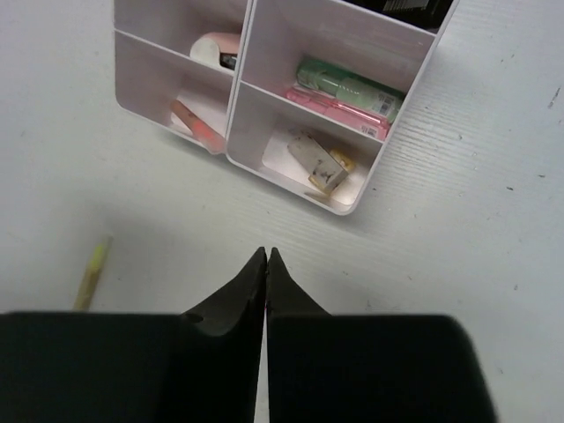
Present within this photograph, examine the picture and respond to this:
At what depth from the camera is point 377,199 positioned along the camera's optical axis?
0.912 feet

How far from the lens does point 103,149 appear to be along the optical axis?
34.0 cm

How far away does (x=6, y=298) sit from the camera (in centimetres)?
38.6

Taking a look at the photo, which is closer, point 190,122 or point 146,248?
point 190,122

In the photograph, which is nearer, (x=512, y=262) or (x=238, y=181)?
(x=512, y=262)

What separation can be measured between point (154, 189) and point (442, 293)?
26.9 centimetres

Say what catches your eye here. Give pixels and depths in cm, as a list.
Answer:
- green marker (348, 85): 26.2 cm
- pink stick (196, 121): 24.4 cm
- pink marker (339, 106): 25.8 cm
- bins (248, 53): 19.9 cm

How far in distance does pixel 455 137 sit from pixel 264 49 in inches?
6.15

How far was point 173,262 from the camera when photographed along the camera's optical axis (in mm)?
329

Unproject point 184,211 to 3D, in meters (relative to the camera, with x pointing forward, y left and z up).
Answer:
(0.322, 0.091, 0.004)

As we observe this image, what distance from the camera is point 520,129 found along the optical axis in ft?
0.817

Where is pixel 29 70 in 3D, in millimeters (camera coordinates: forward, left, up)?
(357, 265, 153)

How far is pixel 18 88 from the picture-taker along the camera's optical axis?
0.362 metres

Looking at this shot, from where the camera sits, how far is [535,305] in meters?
0.254

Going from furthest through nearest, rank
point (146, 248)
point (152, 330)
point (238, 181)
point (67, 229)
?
point (67, 229)
point (146, 248)
point (238, 181)
point (152, 330)

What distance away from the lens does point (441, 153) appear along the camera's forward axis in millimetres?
264

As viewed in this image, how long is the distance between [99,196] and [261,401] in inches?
13.23

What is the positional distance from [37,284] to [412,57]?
0.419m
